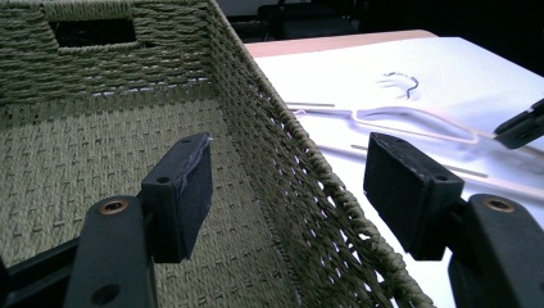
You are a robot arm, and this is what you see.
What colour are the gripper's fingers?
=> The gripper's fingers are black.
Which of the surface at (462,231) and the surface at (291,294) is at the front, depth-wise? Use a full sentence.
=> Of the surface at (462,231) and the surface at (291,294), the shallower in depth is the surface at (462,231).
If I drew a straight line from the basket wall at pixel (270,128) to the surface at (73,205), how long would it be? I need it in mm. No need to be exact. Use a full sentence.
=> Measured in 3D, the distance from the basket wall at pixel (270,128) to the surface at (73,205) is 189mm.
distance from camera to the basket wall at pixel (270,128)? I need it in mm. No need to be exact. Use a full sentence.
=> Looking through the camera, the basket wall at pixel (270,128) is about 208mm away.
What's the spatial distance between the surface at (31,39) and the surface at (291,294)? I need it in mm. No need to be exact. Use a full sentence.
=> The segment joining the surface at (31,39) and the surface at (291,294) has a length of 361mm.
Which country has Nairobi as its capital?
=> Nairobi is the capital of Kenya.
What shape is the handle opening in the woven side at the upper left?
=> Roughly rectangular
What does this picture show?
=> A robot gripper's two dark fingers straddle the side of a woven container, with a hanger lying on a white surface beside it.
